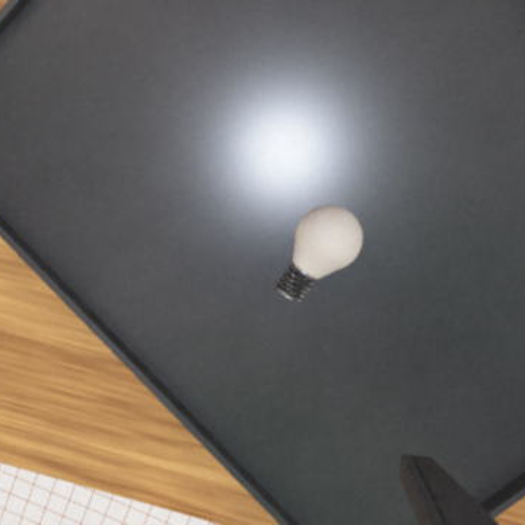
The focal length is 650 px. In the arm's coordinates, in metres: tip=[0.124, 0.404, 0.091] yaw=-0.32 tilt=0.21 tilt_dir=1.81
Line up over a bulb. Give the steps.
Bulb: at (321, 248)
Spot straight below the gripper: (235, 295)
Gap right in the picture ≈ 0.032 m
Gap up in the picture ≈ 0.024 m
Picture right, in the arm's axes = (cos(yaw), sin(yaw)) = (cos(-0.32), sin(-0.32)) = (0.949, -0.315)
Picture up, in the arm's axes = (-sin(yaw), cos(yaw)) = (0.315, 0.949)
Move = gap right × picture right + gap up × picture up = 0.032 × (0.949, -0.315) + 0.024 × (0.315, 0.949) = (0.038, 0.013) m
New position = tip + move = (0.124, 0.404) + (0.038, 0.013) = (0.162, 0.417) m
Length of the move = √(0.038² + 0.013²) = 0.040 m
Lined up to begin with (within 0.02 m)? 0.040 ≥ 0.02, so no
